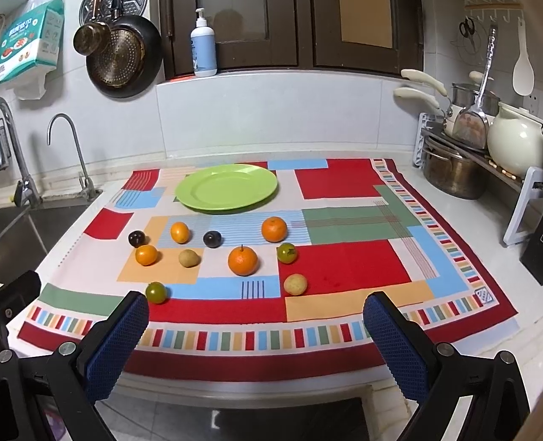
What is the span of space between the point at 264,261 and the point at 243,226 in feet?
0.326

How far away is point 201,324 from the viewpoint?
282 mm

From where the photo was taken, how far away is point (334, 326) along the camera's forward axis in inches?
10.95

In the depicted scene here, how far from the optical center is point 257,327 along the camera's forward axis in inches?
11.03

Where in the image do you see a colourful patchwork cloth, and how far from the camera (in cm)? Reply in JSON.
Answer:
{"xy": [354, 263], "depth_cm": 36.7}

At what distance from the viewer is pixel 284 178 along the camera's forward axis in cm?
61.8

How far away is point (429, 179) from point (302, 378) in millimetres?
607

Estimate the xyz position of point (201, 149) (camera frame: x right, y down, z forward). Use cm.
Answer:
(-18.7, -19.2, 66.3)

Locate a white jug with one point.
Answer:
(517, 145)

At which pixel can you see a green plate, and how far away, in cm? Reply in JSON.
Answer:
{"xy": [226, 187], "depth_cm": 57.5}

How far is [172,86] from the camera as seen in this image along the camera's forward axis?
1.838 feet

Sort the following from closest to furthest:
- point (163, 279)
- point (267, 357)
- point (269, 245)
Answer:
point (267, 357)
point (163, 279)
point (269, 245)

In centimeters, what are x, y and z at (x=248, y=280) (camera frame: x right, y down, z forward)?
(-3.1, 8.1, 34.6)

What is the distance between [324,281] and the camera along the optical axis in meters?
0.340

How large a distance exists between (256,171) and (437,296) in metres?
0.471

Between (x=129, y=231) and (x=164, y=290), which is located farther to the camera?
(x=129, y=231)

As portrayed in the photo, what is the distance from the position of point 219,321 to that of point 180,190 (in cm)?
34.4

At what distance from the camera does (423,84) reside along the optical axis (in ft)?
1.929

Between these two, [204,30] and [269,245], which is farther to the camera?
[204,30]

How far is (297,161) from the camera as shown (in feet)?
2.218
